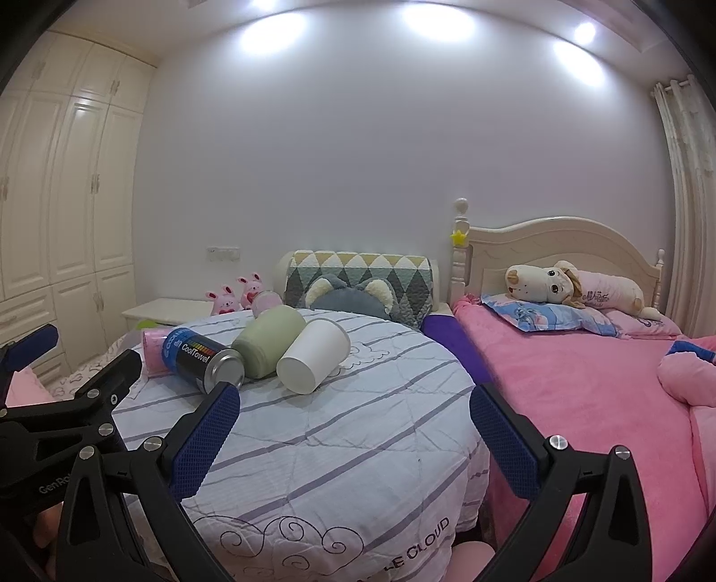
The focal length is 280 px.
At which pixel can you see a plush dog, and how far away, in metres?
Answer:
x=542, y=284, 1.01m
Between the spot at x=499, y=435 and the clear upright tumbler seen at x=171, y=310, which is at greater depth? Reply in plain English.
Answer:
I don't see a clear upright tumbler.
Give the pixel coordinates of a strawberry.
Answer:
I'd need a view that shows the strawberry, and this one doesn't.
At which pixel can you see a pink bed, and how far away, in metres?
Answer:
x=582, y=385, 0.51m
